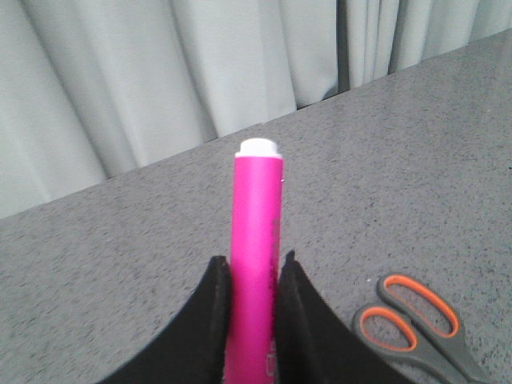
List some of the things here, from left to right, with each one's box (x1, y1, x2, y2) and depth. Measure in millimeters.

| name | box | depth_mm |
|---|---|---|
| white curtain | [0, 0, 512, 217] | 449 |
| gray scissors | [353, 274, 491, 384] | 287 |

